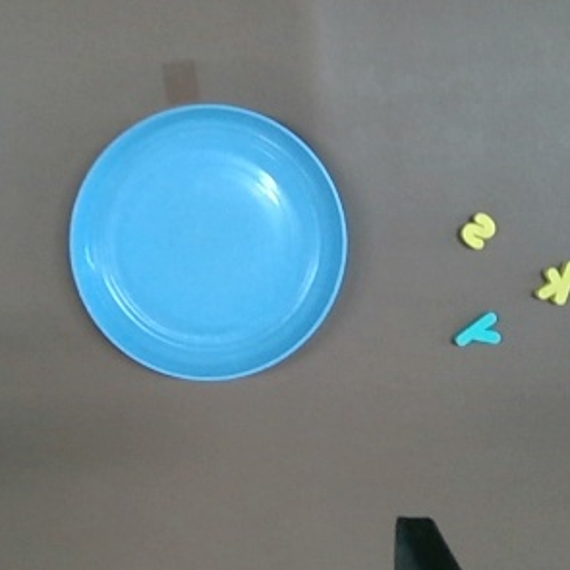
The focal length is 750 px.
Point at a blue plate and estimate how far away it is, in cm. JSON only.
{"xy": [207, 244], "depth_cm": 55.2}
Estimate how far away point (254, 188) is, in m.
0.549
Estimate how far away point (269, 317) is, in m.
0.554
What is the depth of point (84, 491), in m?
0.573
